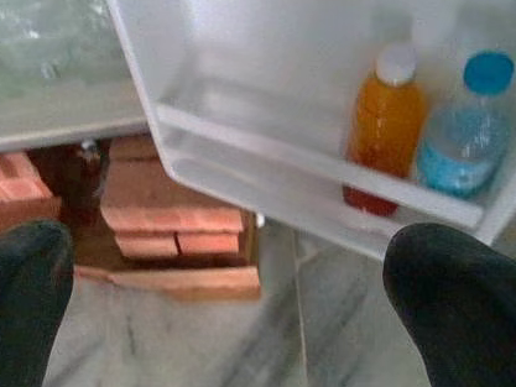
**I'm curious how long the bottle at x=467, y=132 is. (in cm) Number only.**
11.3

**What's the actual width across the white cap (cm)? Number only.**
2.9

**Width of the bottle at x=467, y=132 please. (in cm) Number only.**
5.6

